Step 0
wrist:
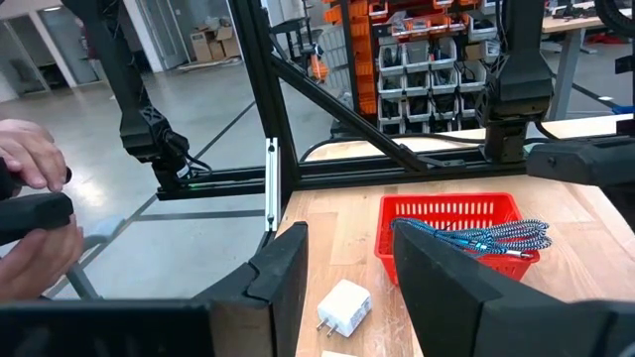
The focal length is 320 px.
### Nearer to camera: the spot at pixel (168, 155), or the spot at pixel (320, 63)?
spot at pixel (168, 155)

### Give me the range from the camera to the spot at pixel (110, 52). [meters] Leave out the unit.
0.487

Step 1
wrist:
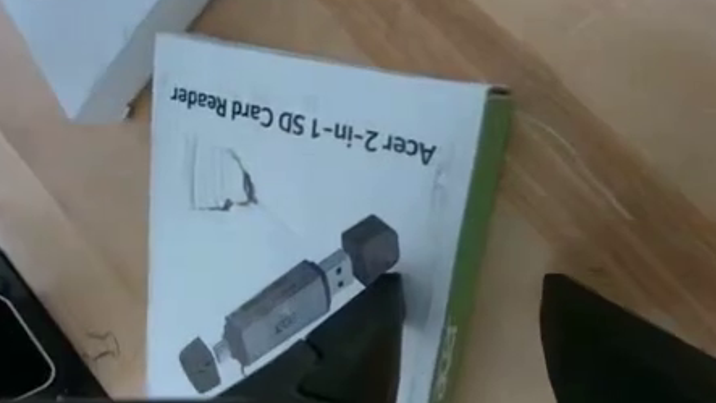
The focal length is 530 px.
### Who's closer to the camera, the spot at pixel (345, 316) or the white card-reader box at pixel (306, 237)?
spot at pixel (345, 316)

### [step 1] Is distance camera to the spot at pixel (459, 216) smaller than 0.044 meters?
nope

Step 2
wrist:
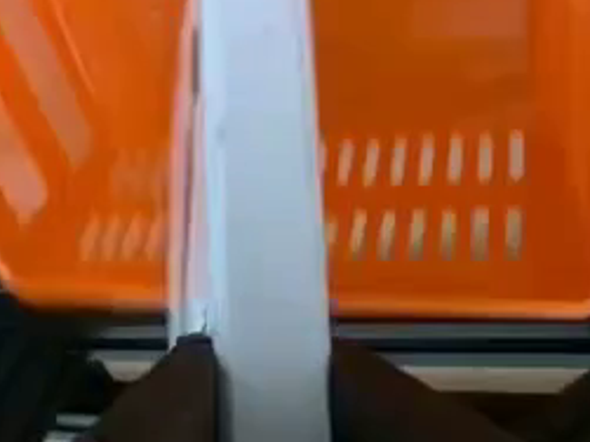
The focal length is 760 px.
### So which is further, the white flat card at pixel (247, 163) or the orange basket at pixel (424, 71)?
orange basket

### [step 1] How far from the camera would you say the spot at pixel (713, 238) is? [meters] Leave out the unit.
0.071

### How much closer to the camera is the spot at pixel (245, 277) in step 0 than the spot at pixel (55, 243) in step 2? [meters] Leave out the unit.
0.146

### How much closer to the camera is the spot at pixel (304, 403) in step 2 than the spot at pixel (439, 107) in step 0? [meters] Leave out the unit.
1.909

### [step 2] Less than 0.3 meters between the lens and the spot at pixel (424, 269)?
yep

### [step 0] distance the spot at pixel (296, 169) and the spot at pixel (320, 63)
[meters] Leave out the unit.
2.253

